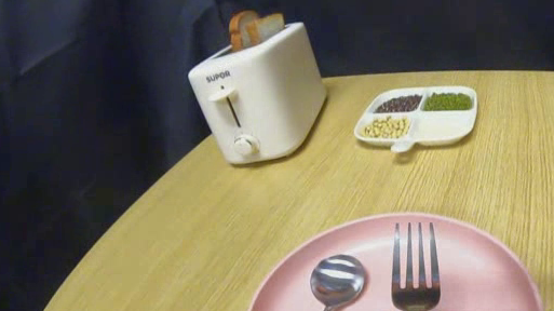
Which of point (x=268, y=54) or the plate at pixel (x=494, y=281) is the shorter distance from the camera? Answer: plate at pixel (x=494, y=281)
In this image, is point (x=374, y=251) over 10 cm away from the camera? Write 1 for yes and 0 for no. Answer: 1
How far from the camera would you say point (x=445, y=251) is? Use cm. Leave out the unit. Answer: 24.3
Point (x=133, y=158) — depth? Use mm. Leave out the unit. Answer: 1002
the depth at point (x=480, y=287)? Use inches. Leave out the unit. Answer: 7.9
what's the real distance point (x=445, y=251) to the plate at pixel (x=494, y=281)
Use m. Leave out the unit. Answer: 0.052
